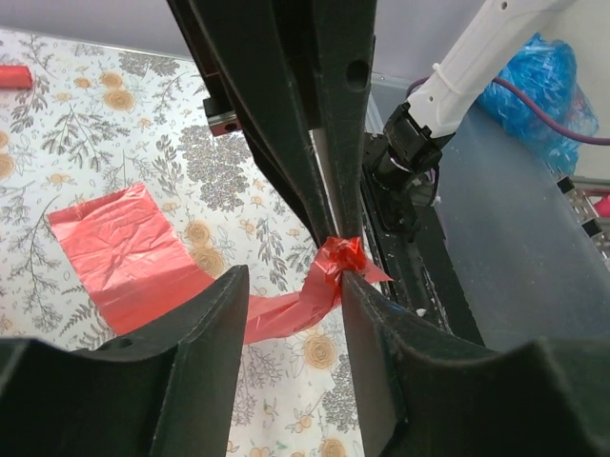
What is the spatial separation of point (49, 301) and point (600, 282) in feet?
2.869

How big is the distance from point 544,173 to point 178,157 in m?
0.766

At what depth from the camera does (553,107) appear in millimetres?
739

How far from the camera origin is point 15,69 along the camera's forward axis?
1.551ft

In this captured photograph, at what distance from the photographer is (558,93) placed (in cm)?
72.6

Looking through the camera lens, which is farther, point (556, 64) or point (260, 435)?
point (556, 64)

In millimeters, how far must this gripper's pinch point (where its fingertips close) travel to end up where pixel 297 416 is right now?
305

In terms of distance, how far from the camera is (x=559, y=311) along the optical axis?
2.007 feet

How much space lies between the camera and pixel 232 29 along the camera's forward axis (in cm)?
10.3

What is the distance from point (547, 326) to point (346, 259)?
59.4 cm

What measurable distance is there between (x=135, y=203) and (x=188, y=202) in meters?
0.063

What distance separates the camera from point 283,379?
0.411m

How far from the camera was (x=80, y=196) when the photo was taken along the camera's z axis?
440 millimetres

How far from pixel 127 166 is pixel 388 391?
1.610 feet

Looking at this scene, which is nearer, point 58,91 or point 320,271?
point 320,271

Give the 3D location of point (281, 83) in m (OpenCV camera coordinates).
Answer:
(-0.005, -0.047, 0.117)

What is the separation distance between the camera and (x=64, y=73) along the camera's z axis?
1.709 feet

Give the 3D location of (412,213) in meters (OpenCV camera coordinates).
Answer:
(0.182, -0.029, 0.594)

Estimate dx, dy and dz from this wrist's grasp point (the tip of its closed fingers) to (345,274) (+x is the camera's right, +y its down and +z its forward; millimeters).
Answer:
(19, -3, -15)

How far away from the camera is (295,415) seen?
39.6cm

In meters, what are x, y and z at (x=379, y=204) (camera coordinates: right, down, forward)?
(0.128, -0.043, 0.583)

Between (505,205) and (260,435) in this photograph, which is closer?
(260,435)

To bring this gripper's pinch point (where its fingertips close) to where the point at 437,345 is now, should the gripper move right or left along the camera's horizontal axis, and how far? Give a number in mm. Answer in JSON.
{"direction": "right", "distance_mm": 29}

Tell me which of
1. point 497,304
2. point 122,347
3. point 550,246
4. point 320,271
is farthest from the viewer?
point 550,246

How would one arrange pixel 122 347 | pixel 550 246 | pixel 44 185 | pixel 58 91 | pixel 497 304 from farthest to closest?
1. pixel 550 246
2. pixel 497 304
3. pixel 58 91
4. pixel 44 185
5. pixel 122 347

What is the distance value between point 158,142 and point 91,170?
9.7 cm

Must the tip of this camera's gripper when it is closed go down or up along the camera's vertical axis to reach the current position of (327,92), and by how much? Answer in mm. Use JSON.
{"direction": "up", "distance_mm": 64}
